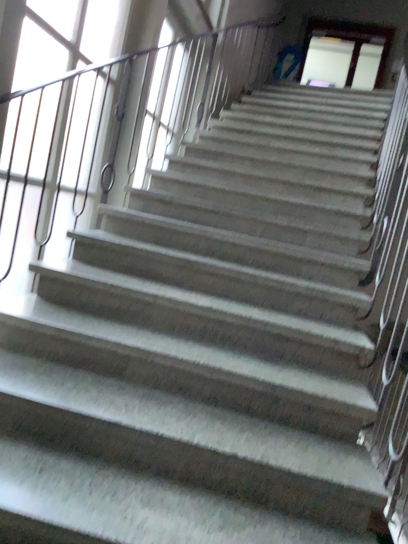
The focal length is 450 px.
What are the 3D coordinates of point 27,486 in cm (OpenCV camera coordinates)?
(-51, 64, 131)

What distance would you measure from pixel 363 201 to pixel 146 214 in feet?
5.10

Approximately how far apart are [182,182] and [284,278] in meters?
1.37

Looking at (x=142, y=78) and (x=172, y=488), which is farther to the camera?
(x=142, y=78)

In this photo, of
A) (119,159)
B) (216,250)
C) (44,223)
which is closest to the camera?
(44,223)

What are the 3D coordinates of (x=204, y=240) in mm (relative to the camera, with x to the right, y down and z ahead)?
(4, -154, 2678)

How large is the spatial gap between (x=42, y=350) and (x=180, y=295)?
653 mm

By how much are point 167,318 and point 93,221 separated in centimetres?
100

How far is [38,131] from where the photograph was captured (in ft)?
7.81

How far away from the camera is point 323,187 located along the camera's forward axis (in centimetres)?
338

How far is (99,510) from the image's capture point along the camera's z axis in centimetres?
127

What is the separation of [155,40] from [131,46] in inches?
8.6

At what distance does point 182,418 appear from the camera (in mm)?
1604

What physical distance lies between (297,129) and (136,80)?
191 cm

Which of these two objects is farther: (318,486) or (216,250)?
(216,250)

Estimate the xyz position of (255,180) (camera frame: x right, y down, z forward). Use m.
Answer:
(0.39, -0.65, 3.44)

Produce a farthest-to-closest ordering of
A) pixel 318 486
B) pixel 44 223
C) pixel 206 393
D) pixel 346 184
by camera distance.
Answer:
pixel 346 184 → pixel 44 223 → pixel 206 393 → pixel 318 486

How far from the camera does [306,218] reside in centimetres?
297

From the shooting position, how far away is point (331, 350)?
1.98 meters

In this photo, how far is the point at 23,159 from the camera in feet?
7.09

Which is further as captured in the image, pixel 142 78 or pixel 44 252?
pixel 142 78

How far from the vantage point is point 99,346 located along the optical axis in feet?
5.83

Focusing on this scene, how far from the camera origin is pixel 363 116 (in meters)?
4.53
